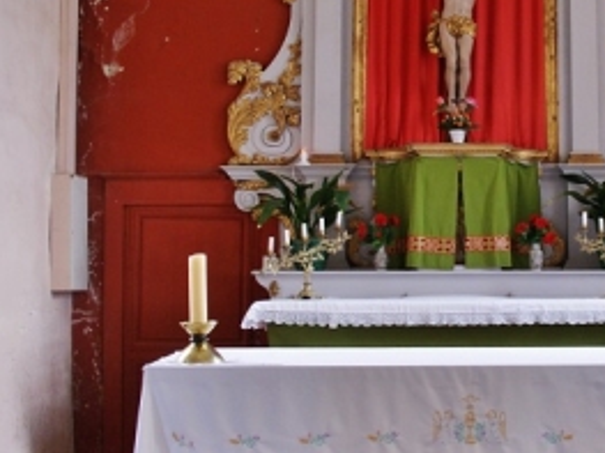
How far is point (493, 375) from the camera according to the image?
502cm

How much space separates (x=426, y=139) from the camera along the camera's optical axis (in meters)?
8.86

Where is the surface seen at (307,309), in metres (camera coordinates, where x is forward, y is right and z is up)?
(7.60, 0.03, -0.45)

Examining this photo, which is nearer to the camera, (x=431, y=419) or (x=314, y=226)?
(x=431, y=419)

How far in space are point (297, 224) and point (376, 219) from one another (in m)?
0.48

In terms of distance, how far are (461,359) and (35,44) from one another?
4320 millimetres

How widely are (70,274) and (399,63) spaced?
8.05 ft

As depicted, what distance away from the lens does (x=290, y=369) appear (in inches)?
200

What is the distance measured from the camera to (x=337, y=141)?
8834mm

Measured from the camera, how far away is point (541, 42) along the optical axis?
8.84 metres

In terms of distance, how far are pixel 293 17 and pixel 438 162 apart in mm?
1482

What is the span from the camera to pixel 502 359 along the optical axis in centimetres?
518

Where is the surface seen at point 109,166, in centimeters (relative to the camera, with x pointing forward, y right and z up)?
(909, -122, 39)

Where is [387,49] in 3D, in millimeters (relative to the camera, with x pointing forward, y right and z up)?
(8946, 552, 1154)

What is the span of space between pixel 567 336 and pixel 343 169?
1921 millimetres

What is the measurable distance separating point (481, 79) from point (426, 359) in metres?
4.01

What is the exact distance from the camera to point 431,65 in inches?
350

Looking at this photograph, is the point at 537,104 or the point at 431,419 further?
the point at 537,104

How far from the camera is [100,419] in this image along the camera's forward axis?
905 cm

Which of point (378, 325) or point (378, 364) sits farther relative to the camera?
point (378, 325)

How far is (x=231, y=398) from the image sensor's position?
16.8 feet
